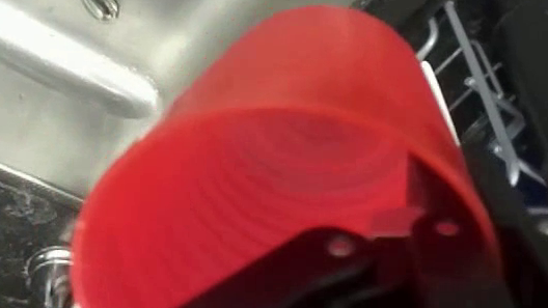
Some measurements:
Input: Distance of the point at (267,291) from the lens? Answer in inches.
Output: 4.3 in
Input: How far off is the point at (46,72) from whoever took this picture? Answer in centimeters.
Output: 59.3 cm
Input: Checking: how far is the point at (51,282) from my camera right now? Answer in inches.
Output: 22.2 in
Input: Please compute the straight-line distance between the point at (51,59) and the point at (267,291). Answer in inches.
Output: 20.4 in
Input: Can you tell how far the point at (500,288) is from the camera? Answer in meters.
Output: 0.103 m
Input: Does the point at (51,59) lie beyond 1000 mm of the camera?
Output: no
